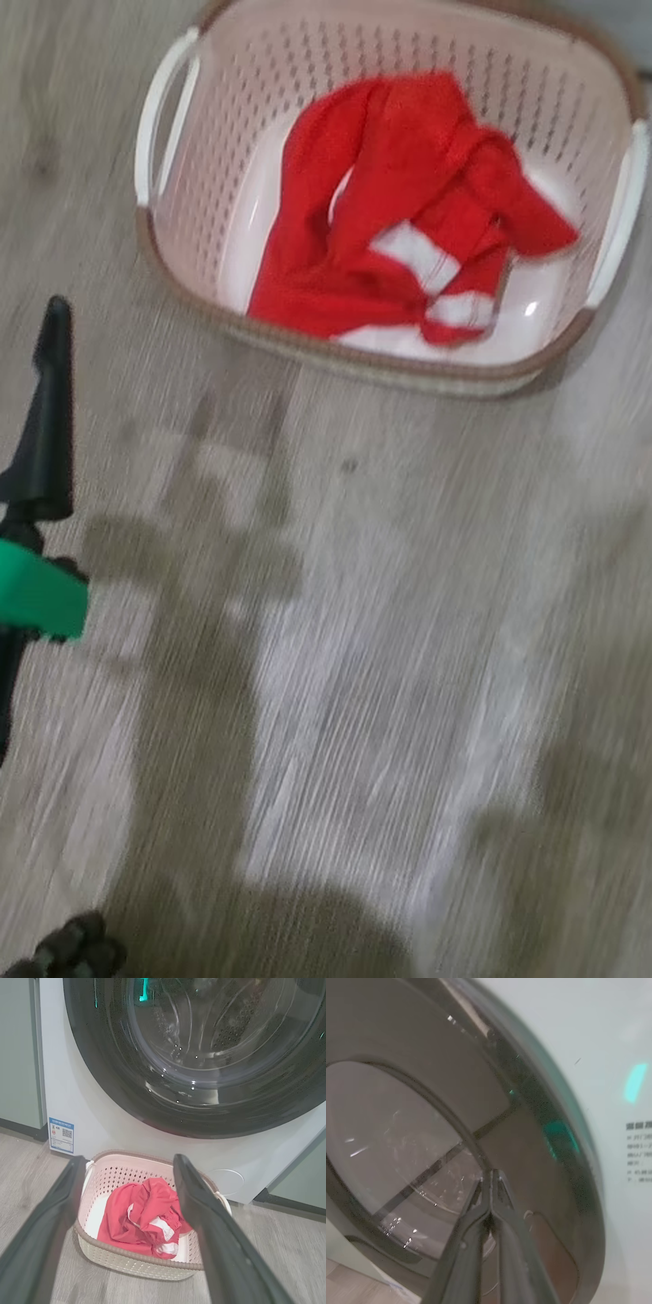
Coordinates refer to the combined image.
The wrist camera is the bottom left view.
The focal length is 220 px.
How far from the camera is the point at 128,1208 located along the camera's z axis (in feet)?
1.66

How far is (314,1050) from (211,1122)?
0.20 metres

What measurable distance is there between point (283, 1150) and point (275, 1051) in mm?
234

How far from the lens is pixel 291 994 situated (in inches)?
14.52

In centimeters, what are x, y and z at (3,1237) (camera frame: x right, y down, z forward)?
(-35.8, 21.6, 43.9)

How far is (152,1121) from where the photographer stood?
47.3 cm

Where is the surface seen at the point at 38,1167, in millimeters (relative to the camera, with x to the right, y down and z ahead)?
(-367, 76, 607)

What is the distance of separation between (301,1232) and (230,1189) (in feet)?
0.95

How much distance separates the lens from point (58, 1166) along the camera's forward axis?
0.63 m

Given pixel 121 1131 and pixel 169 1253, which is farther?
pixel 121 1131

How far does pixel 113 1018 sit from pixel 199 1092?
0.21 metres

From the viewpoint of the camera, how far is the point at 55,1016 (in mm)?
396

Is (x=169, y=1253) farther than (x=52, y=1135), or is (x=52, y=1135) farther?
(x=52, y=1135)

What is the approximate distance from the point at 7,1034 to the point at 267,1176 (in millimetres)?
705

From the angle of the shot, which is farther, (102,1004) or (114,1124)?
(114,1124)

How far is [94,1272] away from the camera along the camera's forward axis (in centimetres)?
44.6

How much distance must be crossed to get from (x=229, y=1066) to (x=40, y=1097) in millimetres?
446

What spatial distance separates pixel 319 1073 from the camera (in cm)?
39.6

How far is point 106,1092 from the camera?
45.3 centimetres

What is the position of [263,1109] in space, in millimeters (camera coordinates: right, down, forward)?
(188, -58, 440)

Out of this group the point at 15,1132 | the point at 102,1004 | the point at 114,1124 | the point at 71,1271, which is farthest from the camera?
the point at 15,1132

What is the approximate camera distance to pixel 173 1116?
463 millimetres

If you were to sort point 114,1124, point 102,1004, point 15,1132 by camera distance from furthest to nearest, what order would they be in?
point 15,1132
point 114,1124
point 102,1004
